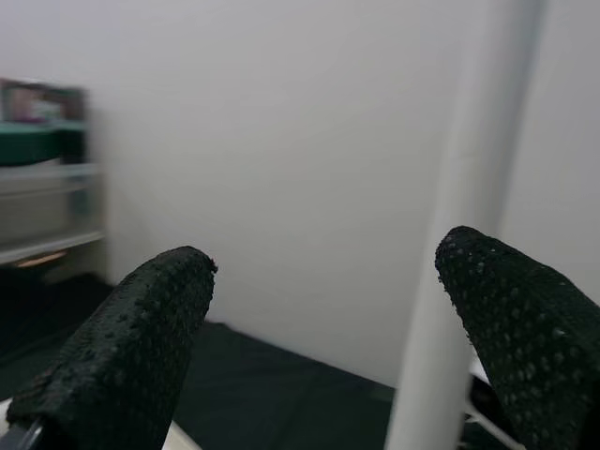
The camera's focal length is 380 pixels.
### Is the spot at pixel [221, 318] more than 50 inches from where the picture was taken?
nope

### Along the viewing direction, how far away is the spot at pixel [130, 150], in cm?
Estimated at 77.1 centimeters.

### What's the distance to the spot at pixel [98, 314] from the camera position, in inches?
That's 2.6 inches.

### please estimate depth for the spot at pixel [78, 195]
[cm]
Maybe 80.0 centimeters.

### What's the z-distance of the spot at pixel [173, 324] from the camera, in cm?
Roughly 7.4 centimeters from the viewpoint.

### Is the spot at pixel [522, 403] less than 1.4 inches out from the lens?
nope

